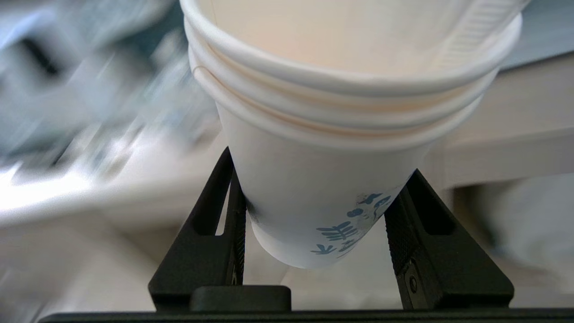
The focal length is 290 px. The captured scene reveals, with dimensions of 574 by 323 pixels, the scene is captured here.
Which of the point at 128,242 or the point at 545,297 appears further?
the point at 128,242

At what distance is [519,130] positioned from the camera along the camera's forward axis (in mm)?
419

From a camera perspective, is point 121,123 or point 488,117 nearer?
point 488,117

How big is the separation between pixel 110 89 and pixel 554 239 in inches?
45.52

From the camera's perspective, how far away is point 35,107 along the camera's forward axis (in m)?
0.843

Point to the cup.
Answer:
(314, 193)

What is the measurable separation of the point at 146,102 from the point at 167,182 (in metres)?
0.254

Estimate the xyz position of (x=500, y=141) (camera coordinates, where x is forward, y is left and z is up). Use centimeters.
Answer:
(42.0, -30.4, 2.8)

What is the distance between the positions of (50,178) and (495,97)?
3.623 ft

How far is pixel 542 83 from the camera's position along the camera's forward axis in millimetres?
472

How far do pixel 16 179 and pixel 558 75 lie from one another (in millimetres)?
1316

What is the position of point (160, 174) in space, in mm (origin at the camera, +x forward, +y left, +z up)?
(668, 294, -30)

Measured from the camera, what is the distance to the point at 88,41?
736mm

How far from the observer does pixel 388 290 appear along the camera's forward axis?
77.7 centimetres

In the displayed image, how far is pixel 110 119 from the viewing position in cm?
88.1

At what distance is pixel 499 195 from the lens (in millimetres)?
643

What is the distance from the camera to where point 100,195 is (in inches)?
27.15
